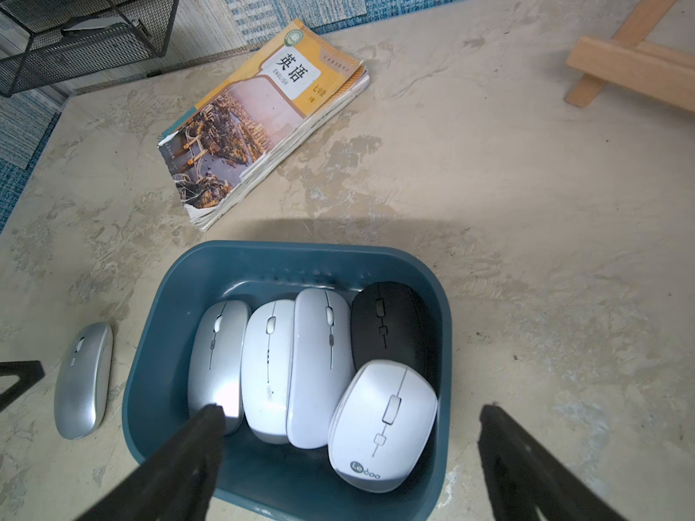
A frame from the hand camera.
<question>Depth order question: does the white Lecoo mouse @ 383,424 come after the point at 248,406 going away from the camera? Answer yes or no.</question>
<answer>no</answer>
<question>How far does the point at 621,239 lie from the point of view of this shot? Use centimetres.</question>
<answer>roughly 22.6 centimetres</answer>
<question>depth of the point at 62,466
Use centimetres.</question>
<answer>roughly 31.4 centimetres</answer>
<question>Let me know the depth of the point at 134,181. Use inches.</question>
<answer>roughly 17.3 inches</answer>
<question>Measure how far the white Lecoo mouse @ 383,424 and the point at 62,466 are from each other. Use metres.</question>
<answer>roughly 0.366 metres</answer>
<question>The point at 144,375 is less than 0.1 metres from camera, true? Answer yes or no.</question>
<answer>no</answer>
